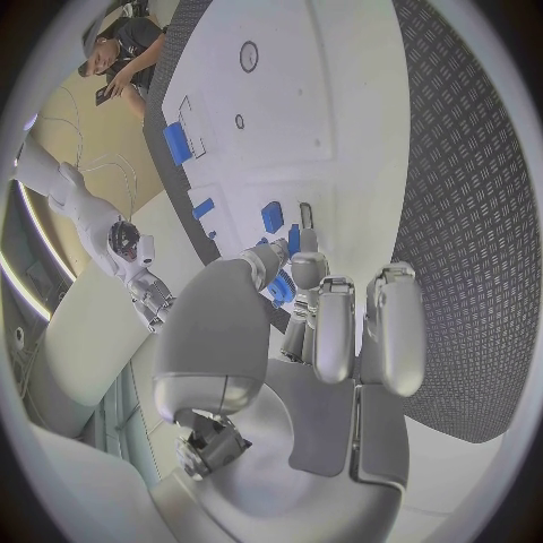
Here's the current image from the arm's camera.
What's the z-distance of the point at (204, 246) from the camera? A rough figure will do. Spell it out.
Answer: four hundred seventy-six millimetres
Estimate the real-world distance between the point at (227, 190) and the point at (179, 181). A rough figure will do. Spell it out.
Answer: two hundred fifty-two millimetres
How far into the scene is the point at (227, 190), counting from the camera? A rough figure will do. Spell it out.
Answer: two hundred one millimetres
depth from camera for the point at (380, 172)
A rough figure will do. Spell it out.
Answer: seventy-five millimetres
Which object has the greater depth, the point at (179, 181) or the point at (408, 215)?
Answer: the point at (179, 181)
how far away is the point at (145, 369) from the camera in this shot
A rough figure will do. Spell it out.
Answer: one thousand twenty millimetres
